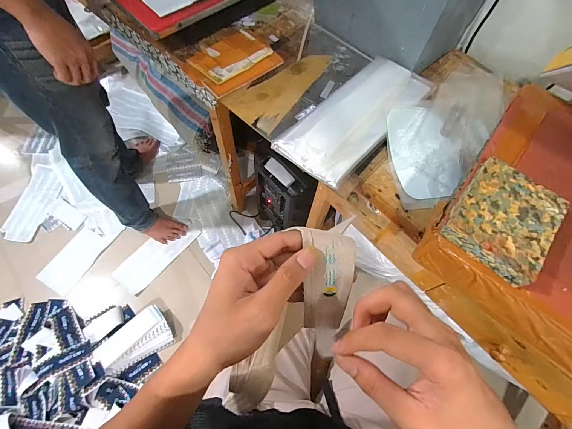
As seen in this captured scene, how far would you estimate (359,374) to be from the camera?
0.225m

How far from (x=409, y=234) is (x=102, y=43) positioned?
1840 mm

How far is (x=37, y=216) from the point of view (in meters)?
1.320

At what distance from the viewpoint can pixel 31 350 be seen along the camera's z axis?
1.056 metres

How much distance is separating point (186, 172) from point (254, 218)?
0.425m

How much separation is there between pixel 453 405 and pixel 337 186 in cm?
37.7

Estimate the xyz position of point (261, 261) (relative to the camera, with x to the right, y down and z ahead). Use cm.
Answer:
(-2.0, 3.8, 23.9)

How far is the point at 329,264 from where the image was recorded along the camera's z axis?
24.9 cm

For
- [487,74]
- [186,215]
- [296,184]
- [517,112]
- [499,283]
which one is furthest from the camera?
[186,215]

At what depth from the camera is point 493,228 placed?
1.155 feet

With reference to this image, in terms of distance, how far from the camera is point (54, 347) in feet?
3.447

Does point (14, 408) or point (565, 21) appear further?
point (14, 408)

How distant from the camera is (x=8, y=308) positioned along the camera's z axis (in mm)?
1129

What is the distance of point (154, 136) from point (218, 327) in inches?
59.40

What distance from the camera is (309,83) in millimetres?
668

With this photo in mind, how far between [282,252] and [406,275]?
48.8 centimetres

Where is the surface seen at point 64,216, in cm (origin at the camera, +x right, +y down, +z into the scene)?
(-99.8, 1.1, 132.9)

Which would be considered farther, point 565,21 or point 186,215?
point 186,215

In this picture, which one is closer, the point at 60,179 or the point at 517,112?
the point at 517,112

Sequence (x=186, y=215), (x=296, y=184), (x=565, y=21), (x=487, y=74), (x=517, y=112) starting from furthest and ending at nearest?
(x=186, y=215)
(x=296, y=184)
(x=487, y=74)
(x=565, y=21)
(x=517, y=112)

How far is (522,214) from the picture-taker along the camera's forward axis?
365mm

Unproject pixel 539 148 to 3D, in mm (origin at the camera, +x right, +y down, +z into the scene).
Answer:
(387, -101, 452)

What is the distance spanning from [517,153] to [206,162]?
1.266 meters
